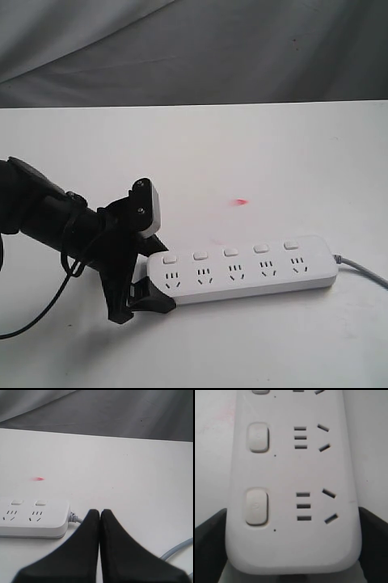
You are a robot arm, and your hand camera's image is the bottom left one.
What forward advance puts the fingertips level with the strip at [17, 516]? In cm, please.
17.8
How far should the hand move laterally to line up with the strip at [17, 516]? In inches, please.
5.0 to the left
